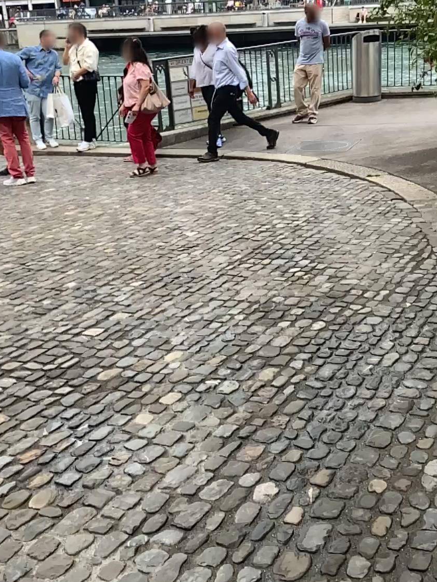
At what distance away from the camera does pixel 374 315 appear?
4.48m

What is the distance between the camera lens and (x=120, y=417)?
3.51 meters

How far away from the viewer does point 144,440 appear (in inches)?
130

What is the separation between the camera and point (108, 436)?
335cm

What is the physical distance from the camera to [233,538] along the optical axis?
8.71ft

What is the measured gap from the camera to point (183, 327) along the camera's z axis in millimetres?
4451

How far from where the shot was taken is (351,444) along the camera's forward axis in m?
3.18

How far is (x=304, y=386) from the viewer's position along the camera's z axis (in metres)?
3.70

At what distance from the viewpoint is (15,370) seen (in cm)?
405
